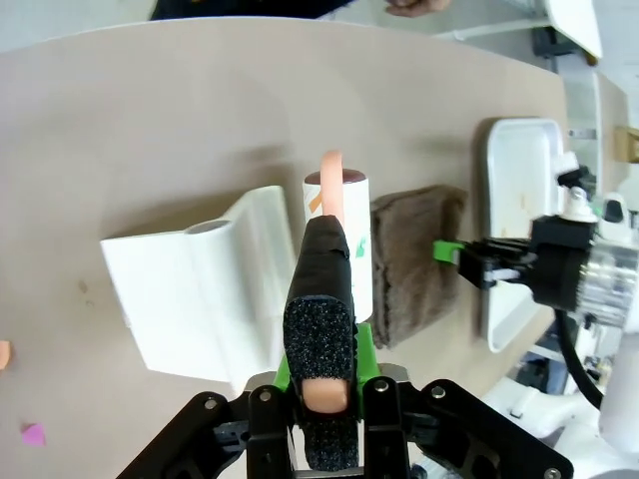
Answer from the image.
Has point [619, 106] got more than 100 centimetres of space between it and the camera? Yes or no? yes
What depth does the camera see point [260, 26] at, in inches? 9.6 inches, roughly.
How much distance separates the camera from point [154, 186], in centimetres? 22.6 centimetres.
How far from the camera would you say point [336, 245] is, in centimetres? 13.0 centimetres, roughly.
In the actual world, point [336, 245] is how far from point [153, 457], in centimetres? Around 9.2 centimetres.
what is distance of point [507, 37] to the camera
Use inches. I'd estimate 81.9 inches.
